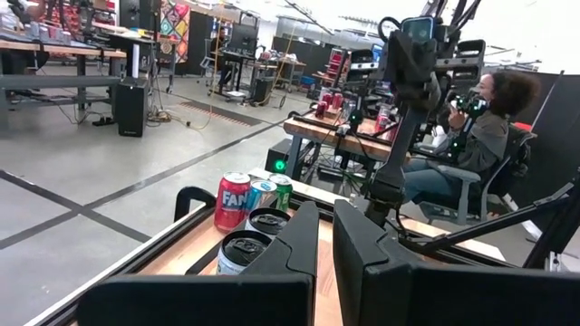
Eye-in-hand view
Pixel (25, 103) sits 3018 millimeters from the camera.
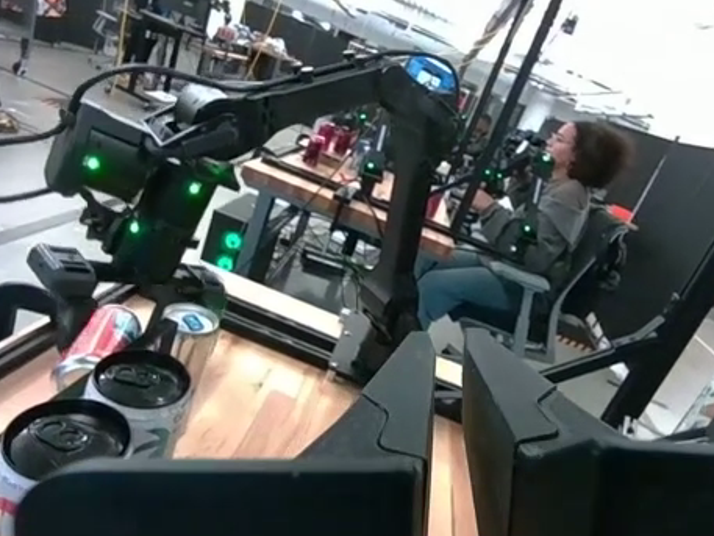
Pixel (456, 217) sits 1967 millimeters from the camera.
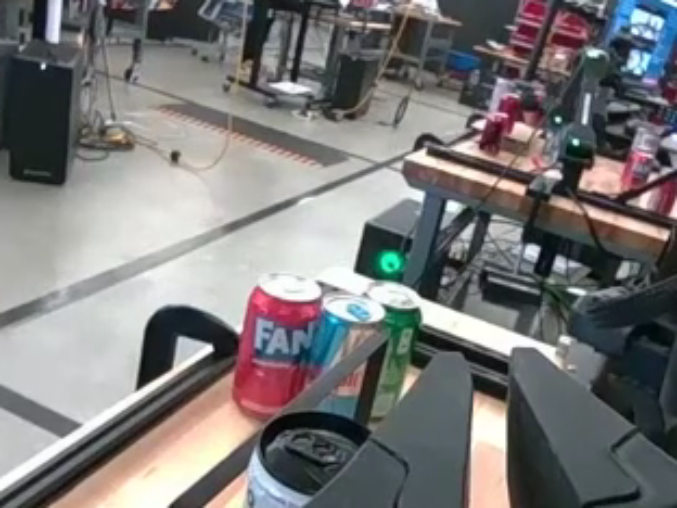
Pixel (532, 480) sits 87 millimeters from the camera.
